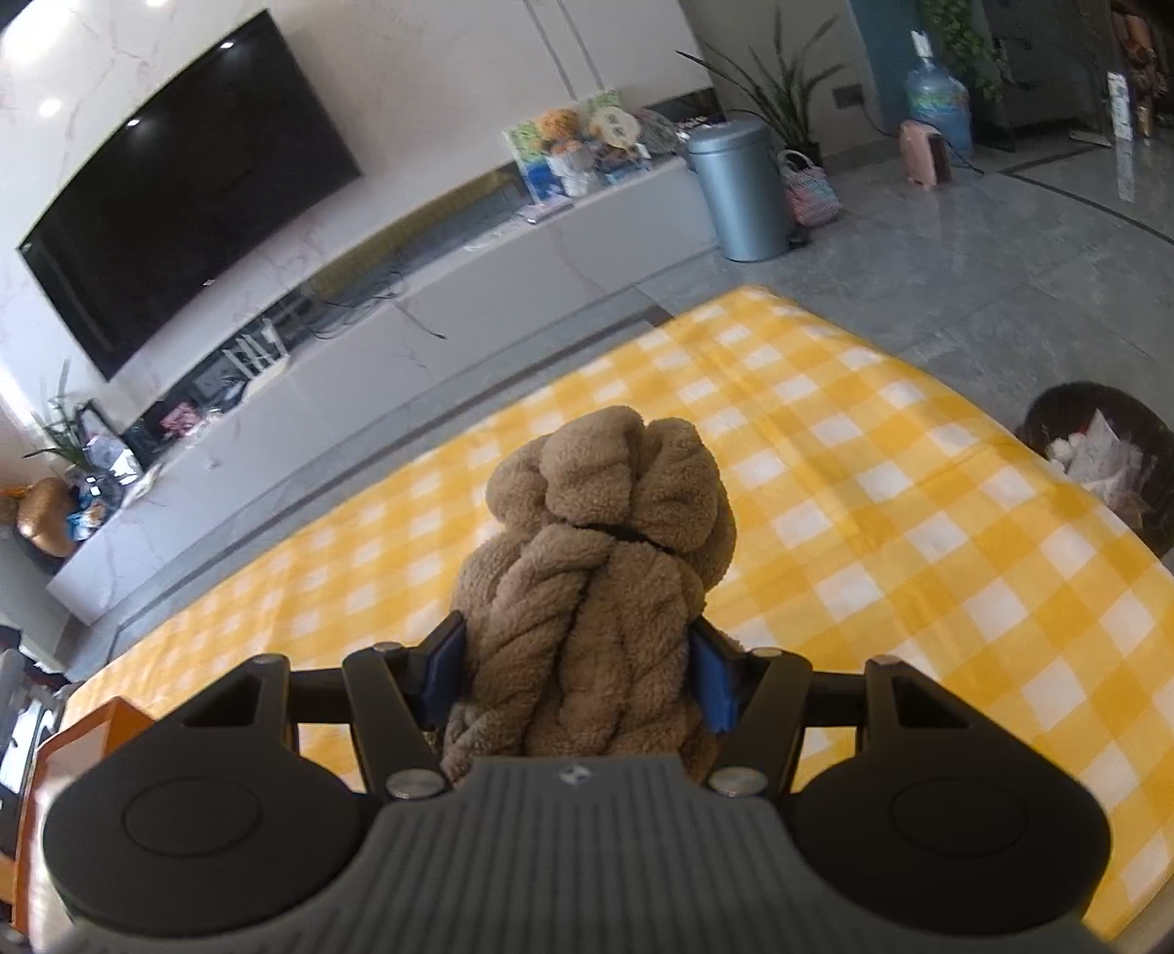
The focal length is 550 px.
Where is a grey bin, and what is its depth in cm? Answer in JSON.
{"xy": [731, 160], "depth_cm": 119.1}
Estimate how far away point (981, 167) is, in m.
1.354
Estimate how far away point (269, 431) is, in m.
1.503
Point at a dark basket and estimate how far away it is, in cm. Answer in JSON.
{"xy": [1045, 415], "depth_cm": 44.6}
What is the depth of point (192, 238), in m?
1.213
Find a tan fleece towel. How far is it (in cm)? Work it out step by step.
Location: (580, 601)
Endpoints: (456, 587), (704, 604)
Apparent size = √((704 - 456)² + (604 - 587)²) = 249 px
Real size ≈ 5.5 cm
Depth = focal length · real size / apparent size = 550 · 5.5 / 249 = 12.1 cm
